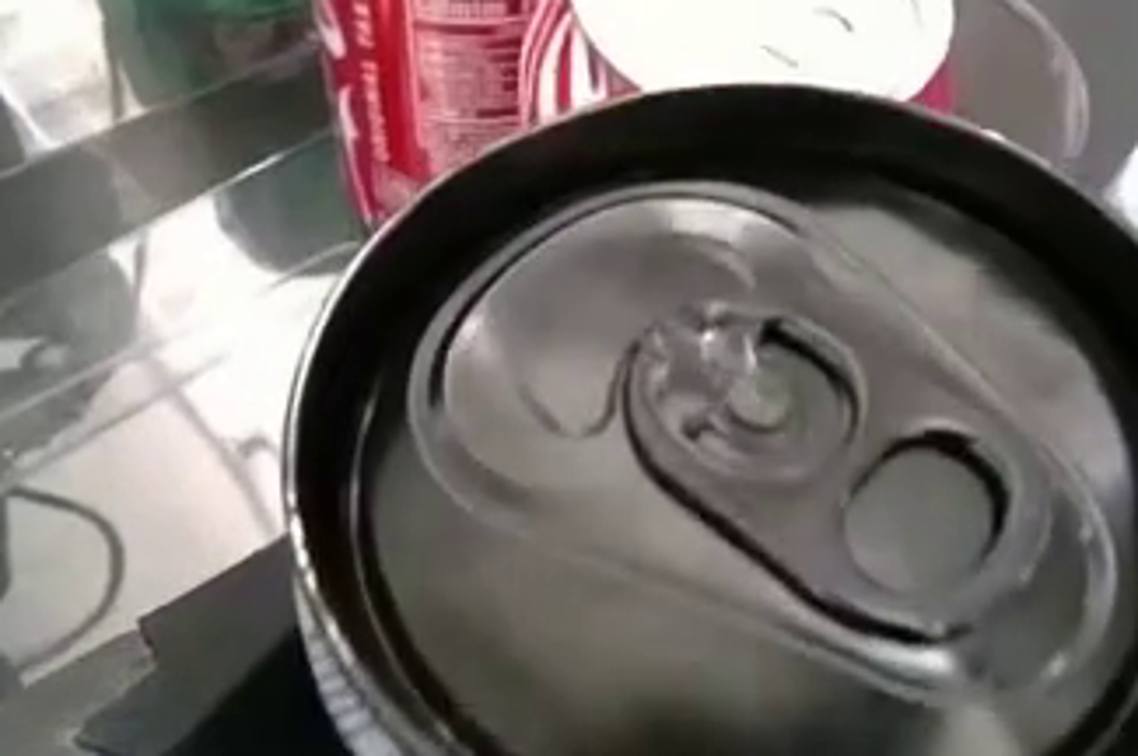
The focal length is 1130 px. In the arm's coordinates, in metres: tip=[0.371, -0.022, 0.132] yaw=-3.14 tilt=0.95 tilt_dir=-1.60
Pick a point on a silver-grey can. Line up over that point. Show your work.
Silver-grey can: at (772, 498)
Where the gripper would land: (714, 538)
Offset right in the picture ~ -0.002 m
Offset up in the picture ~ -0.015 m (measured in the arm's xy plane; from this camera angle, the point appears above the landing spot)
Picture right, in the arm's axes = (cos(yaw), sin(yaw)) = (cos(-3.14), sin(-3.14)) = (-1.000, -0.002)
Picture up, in the arm's axes = (-sin(yaw), cos(yaw)) = (0.002, -1.000)
Move = offset right * picture right + offset up * picture up = -0.002 * (-1.000, -0.002) + (-0.015) * (0.002, -1.000) = (0.002, 0.015) m
Goal = tip + move = (0.371, -0.022) + (0.002, 0.015) = (0.373, -0.007) m
Length of the move = sqrt(0.002**2 + 0.015**2) = 0.015 m
Lined up already (within 0.02 m)? 0.015 < 0.02, so yes
